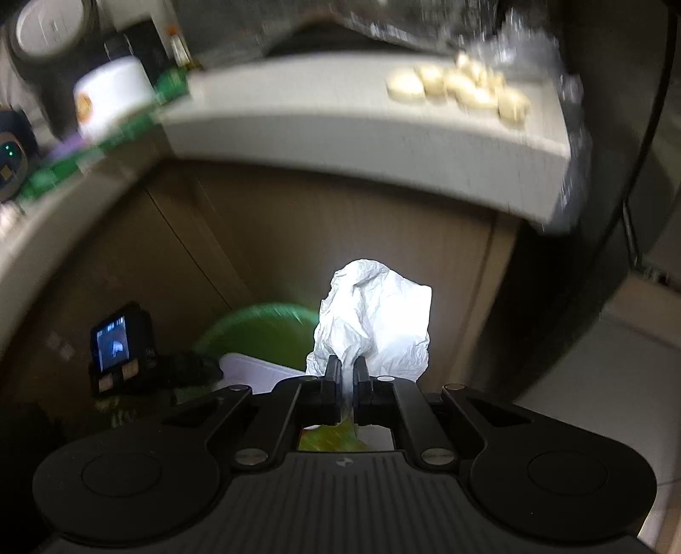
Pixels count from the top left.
1. Report the depth value at point (x=542, y=520). In metres, please.
The camera is 0.033 m from point (x=542, y=520).
2. Report the depth value at point (x=174, y=90). In metres, please.
The camera is 0.307 m from point (x=174, y=90).
3. Report the depth value at point (x=136, y=184). In metres, please.
The camera is 0.316 m from point (x=136, y=184).
4. Report the depth value at point (x=131, y=294). In metres, please.
The camera is 0.365 m from point (x=131, y=294).
5. Report the depth value at point (x=255, y=34). In metres, please.
The camera is 0.305 m from point (x=255, y=34).
6. Report the depth value at point (x=318, y=206). In metres, please.
The camera is 0.315 m from point (x=318, y=206).
7. What's the distance from my viewpoint to point (x=453, y=36) in metres?
0.222 m.
8. Let me check the distance from point (x=174, y=90) to point (x=255, y=34). In metres, please.
0.128 m
